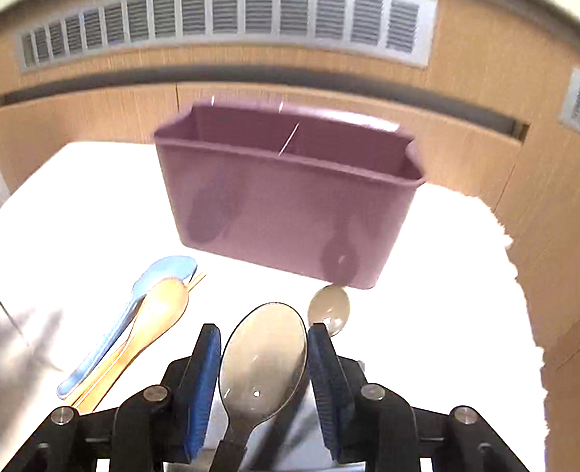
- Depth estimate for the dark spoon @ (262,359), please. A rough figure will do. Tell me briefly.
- Close to 4 inches.
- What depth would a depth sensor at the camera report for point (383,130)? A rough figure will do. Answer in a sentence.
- That's 9 inches.
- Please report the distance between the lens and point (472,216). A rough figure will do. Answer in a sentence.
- It's roughly 13 inches from the lens.
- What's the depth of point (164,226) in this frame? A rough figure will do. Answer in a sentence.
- It's about 11 inches away.
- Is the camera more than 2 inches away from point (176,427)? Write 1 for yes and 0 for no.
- 1
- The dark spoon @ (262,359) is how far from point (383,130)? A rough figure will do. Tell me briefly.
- 7 inches or so.
